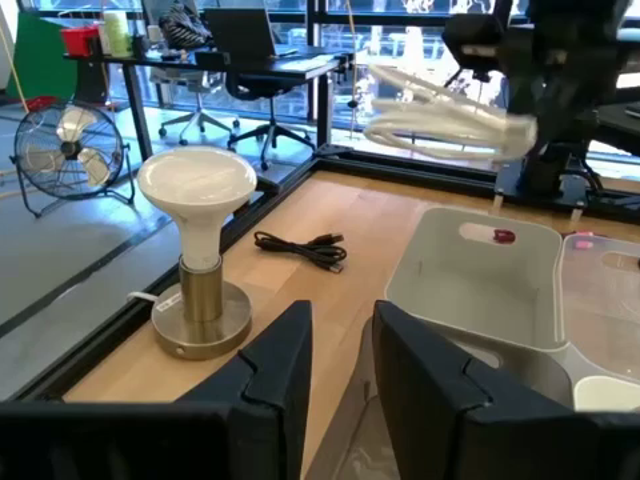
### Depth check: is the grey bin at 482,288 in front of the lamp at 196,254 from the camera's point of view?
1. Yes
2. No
2

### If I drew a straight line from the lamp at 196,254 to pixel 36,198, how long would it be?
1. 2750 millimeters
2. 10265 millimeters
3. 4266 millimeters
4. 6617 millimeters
1

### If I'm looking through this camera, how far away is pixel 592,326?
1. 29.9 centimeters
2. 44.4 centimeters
2

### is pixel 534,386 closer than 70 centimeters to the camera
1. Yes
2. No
1

